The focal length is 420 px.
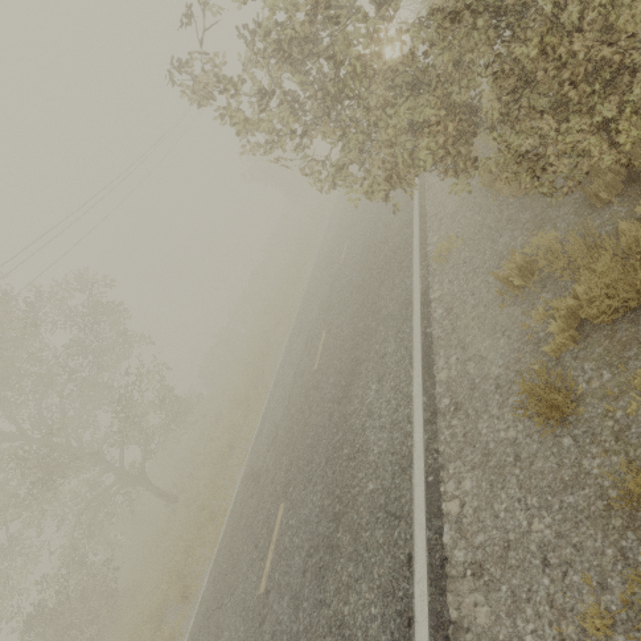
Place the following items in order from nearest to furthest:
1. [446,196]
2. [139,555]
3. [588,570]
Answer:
1. [588,570]
2. [446,196]
3. [139,555]

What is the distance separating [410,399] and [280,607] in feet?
11.6

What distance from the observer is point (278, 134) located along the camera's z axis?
7426mm

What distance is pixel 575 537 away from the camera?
3.36m

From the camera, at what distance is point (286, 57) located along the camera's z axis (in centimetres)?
618

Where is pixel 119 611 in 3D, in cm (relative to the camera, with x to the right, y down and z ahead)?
(-756, 1097, 1622)

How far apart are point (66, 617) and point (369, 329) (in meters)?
16.6

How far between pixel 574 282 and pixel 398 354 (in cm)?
312

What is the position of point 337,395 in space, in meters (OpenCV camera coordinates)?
(0.36, 1.51, 8.49)

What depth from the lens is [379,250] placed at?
37.4 feet

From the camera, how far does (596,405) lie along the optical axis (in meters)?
3.80

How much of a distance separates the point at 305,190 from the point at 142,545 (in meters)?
29.3

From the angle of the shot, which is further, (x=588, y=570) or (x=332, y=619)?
(x=332, y=619)

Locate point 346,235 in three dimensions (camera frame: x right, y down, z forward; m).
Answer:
(1.02, -3.19, 15.92)

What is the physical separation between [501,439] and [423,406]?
4.80 ft

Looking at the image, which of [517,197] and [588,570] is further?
[517,197]

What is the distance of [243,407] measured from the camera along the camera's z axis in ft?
51.0

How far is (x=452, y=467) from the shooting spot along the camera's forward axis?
16.3 ft

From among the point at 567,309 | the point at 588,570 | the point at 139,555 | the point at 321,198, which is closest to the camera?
the point at 588,570

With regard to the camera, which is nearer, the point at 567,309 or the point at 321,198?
the point at 567,309

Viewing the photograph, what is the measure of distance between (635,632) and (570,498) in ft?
3.23

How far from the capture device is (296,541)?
6771mm

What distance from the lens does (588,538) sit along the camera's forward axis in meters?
3.27
